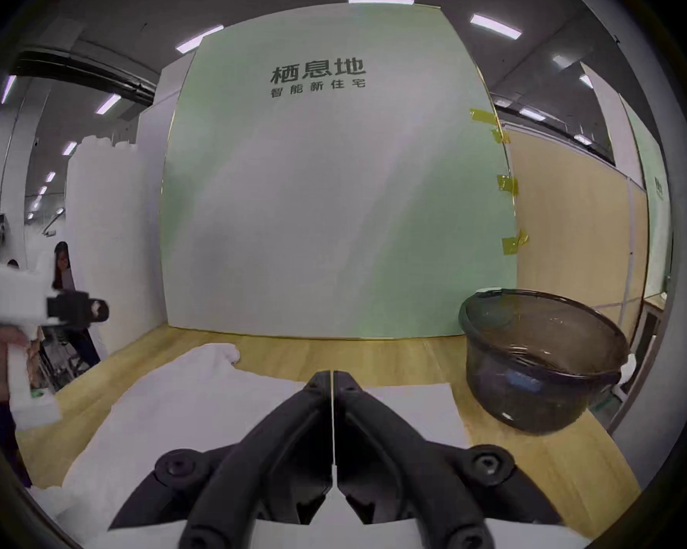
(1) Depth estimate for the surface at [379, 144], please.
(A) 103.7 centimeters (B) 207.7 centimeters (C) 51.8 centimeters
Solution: C
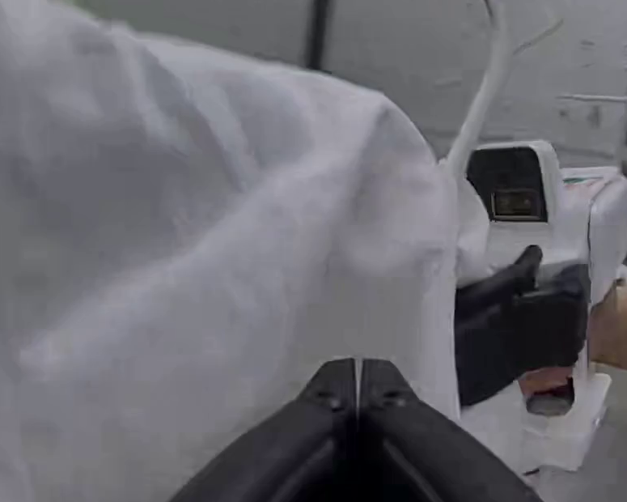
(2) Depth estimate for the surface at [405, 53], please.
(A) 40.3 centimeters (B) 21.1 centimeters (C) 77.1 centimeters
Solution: C
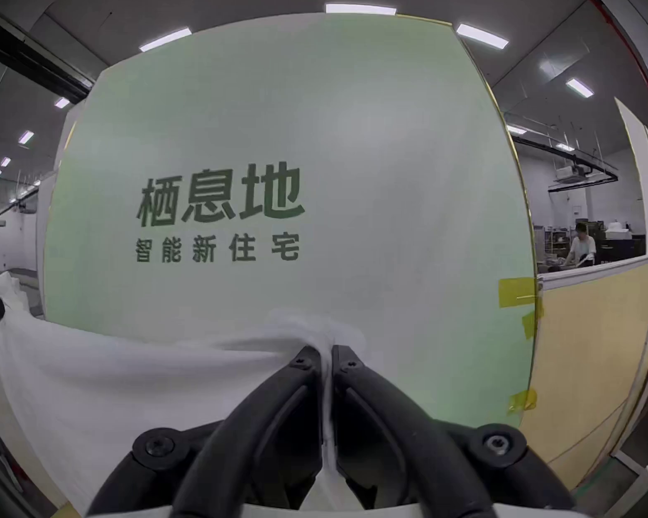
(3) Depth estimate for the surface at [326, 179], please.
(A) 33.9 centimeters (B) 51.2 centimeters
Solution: A
